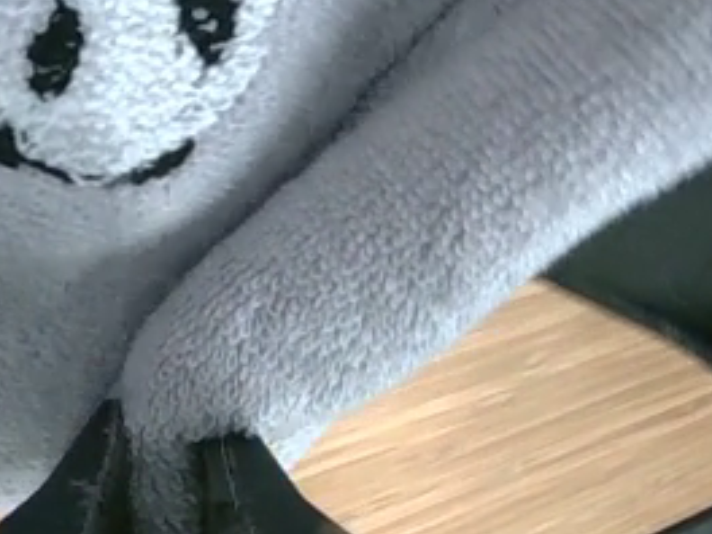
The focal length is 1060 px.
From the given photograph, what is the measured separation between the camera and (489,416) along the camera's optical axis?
246 mm

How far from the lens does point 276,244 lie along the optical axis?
0.126m

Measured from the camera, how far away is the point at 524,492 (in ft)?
0.925

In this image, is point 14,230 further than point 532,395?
No

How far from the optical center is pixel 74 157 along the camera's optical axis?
0.118 meters

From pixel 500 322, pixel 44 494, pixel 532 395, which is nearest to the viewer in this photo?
pixel 44 494

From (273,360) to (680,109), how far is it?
0.170 feet

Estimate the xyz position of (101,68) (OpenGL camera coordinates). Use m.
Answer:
(-0.028, 0.022, -0.115)

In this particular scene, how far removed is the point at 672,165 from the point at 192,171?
0.054 m

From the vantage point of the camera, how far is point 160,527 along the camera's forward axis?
4.95 inches

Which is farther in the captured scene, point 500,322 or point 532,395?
point 532,395

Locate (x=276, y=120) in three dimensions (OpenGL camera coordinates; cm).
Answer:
(-1.0, 1.8, -13.3)

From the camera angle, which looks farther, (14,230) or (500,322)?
(500,322)

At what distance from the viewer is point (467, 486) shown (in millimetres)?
262

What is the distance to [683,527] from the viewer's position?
369 mm

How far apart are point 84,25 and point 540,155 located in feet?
0.169

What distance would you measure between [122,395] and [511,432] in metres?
0.143

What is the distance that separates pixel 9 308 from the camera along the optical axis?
12.6 cm

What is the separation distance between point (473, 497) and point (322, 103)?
0.507 feet

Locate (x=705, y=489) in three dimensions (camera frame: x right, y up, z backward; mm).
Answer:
(111, -72, -359)

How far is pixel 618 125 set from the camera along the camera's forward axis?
11.8 centimetres

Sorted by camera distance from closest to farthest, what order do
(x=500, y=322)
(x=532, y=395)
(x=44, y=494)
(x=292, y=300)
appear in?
(x=44, y=494)
(x=292, y=300)
(x=500, y=322)
(x=532, y=395)
